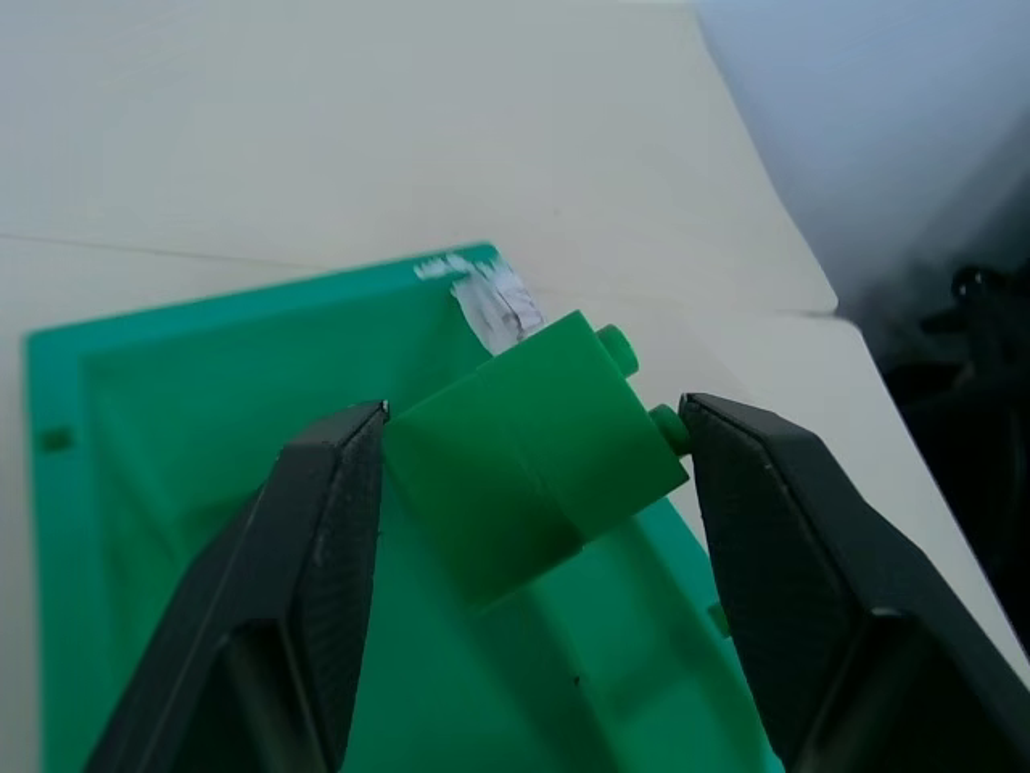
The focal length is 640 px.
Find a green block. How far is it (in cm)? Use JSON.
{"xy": [531, 451], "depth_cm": 9.9}
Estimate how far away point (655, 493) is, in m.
0.098
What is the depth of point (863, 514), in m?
0.065
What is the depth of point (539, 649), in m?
0.196
